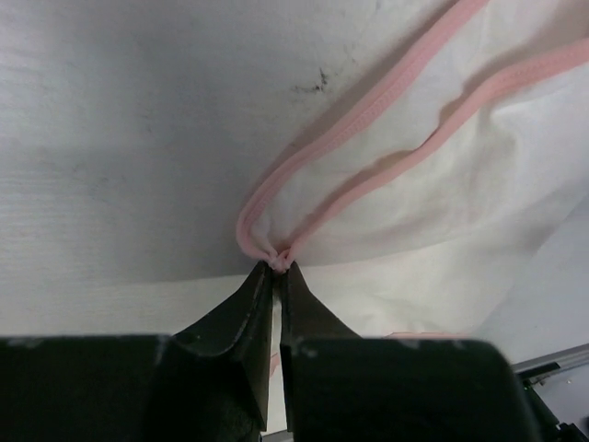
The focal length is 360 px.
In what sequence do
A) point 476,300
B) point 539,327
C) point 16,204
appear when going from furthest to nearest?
point 539,327, point 476,300, point 16,204

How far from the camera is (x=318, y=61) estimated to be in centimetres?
9.9

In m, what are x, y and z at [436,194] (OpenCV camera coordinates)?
(0.063, -0.013, 0.157)

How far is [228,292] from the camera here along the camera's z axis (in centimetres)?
15.5

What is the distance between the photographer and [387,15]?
0.10 meters

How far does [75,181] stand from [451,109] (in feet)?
0.40

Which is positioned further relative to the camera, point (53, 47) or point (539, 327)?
point (539, 327)

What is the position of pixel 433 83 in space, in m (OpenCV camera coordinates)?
(0.045, -0.046, 0.116)

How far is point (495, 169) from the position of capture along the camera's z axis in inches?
6.20

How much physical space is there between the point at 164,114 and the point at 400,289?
159 millimetres

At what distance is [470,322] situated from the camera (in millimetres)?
271

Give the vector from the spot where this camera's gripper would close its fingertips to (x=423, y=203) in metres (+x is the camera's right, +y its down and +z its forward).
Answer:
(0.062, -0.026, 0.008)

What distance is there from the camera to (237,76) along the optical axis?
0.311 ft

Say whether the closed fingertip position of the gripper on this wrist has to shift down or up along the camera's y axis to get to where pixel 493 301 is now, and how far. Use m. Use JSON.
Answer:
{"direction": "down", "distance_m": 0.038}

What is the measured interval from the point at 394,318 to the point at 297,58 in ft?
0.57

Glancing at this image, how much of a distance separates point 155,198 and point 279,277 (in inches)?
2.24

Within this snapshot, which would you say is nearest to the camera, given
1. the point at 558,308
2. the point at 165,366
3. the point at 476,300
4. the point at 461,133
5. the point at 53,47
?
the point at 165,366

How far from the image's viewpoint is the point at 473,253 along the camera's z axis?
20.5 centimetres

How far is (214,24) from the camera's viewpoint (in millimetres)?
84

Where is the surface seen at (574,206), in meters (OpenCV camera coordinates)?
(0.163, -0.011, 0.206)

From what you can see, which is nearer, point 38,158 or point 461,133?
point 38,158

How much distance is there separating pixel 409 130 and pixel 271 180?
0.170 ft

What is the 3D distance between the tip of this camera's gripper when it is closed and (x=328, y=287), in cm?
3.8

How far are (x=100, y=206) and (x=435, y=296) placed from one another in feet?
0.64

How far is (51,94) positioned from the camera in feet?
0.27

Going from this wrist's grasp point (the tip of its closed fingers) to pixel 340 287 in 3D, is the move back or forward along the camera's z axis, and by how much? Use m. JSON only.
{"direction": "forward", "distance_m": 0.032}

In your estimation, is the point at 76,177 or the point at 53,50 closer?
the point at 53,50
